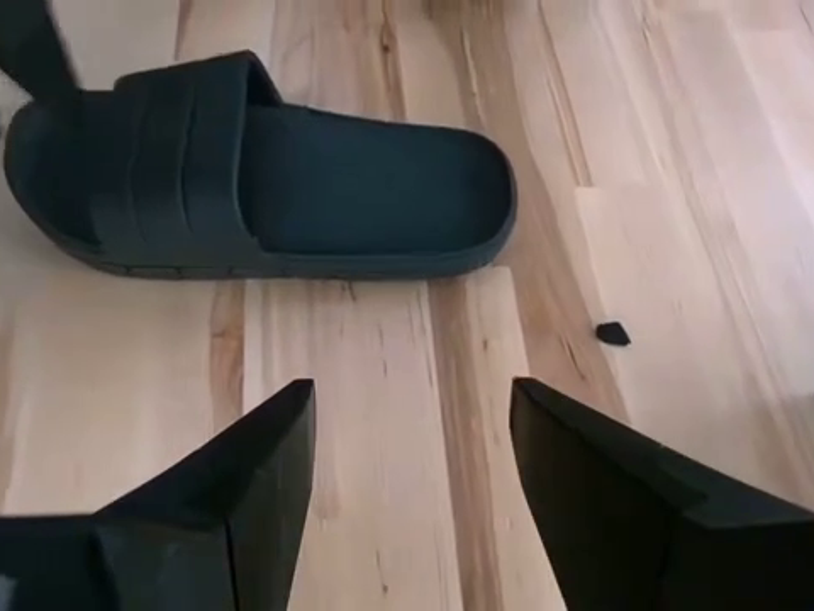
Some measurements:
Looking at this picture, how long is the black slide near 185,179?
223mm
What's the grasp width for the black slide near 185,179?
94mm
